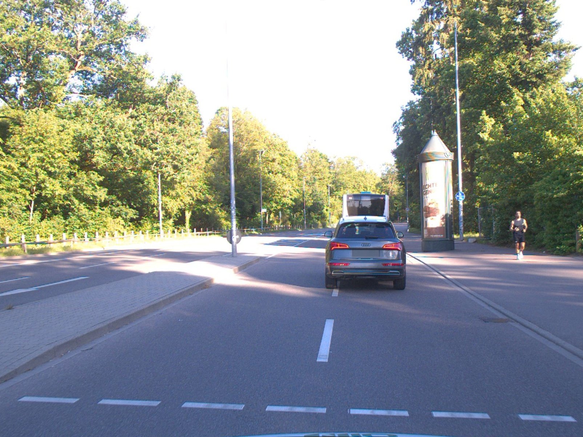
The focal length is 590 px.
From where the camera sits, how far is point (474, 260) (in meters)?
21.0

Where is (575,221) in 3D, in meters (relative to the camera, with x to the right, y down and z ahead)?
(10.29, 0.12, 20.85)

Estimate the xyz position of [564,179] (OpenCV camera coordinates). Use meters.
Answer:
(10.60, -1.45, 22.37)

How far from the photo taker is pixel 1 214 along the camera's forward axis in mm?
39552

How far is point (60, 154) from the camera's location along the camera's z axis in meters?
44.4

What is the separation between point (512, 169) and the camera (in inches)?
1094

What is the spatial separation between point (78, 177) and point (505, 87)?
3239 cm

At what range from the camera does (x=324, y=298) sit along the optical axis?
1237 cm

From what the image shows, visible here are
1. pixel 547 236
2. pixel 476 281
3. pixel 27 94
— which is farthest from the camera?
pixel 27 94

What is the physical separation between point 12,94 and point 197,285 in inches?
1838

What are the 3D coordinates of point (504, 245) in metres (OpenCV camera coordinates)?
(10.82, 1.34, 29.48)

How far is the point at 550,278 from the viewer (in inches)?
580

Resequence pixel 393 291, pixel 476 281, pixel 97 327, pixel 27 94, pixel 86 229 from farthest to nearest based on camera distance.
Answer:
pixel 27 94 → pixel 86 229 → pixel 476 281 → pixel 393 291 → pixel 97 327

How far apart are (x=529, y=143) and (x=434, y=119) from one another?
23025 millimetres

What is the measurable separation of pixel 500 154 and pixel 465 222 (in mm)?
18335

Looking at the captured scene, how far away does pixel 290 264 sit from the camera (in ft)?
72.7

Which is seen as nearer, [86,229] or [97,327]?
[97,327]

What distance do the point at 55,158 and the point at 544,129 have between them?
3422 cm

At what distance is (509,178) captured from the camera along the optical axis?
26.8 meters

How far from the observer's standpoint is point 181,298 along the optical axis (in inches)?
470

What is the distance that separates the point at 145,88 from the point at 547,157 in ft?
130

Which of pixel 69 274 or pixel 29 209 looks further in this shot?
pixel 29 209

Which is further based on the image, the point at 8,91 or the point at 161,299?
the point at 8,91
